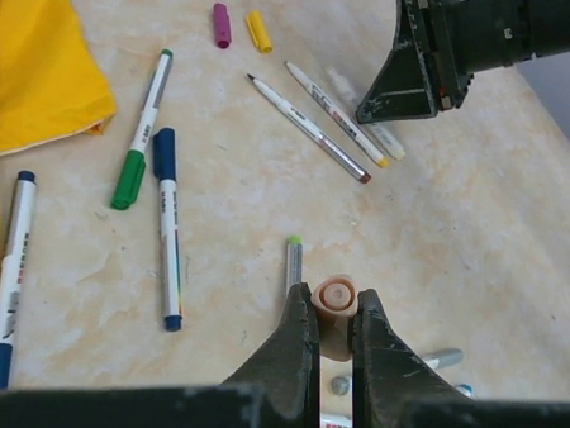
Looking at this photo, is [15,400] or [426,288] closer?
[15,400]

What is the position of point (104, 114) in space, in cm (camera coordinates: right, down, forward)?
(-11.1, -6.1, 32.1)

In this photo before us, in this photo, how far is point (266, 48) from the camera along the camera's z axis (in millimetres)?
449

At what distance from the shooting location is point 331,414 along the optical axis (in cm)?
9.8

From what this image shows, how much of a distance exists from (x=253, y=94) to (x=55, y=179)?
0.176 meters

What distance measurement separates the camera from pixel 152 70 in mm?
387

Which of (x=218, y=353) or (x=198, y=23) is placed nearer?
(x=218, y=353)

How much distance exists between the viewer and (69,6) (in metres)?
0.343

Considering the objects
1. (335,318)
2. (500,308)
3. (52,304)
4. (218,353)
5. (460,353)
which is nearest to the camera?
(335,318)

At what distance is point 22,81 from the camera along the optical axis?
1.033ft

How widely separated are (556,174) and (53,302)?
0.589 metres

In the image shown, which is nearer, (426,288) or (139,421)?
(139,421)

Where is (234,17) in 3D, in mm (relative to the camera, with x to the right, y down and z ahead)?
(-44, -177, 459)

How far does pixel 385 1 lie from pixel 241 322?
0.456 m

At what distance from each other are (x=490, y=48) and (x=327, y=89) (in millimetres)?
155

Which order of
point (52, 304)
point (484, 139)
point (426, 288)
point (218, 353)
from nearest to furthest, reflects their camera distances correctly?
point (52, 304) < point (218, 353) < point (426, 288) < point (484, 139)

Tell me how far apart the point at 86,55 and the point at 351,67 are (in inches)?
10.41

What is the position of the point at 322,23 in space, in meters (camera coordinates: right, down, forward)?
(0.039, -0.196, 0.517)

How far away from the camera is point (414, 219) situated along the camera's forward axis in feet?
1.455

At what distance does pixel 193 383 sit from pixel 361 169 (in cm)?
22.9

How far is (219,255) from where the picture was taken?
1.111 feet

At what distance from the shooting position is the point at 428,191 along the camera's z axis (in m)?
0.470

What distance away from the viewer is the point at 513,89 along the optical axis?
661 millimetres
